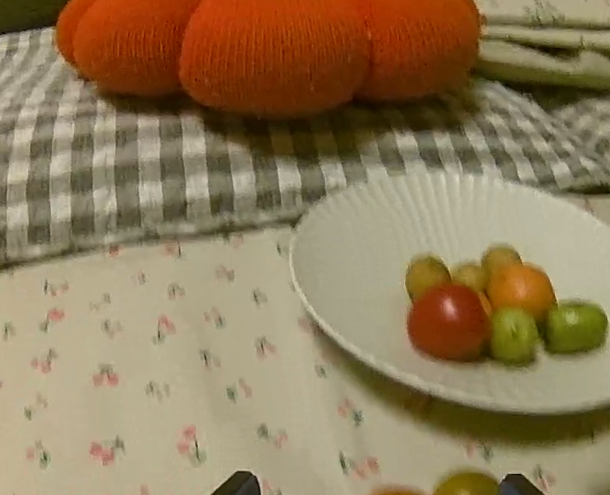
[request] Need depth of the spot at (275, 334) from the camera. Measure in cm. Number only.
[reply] 30.8
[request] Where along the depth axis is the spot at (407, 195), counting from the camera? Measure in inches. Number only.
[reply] 15.0
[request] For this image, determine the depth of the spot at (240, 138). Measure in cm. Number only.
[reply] 40.7
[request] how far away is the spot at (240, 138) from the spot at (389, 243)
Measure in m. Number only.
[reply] 0.134
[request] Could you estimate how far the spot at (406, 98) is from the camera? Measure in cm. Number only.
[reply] 43.1
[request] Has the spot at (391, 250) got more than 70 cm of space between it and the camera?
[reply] no
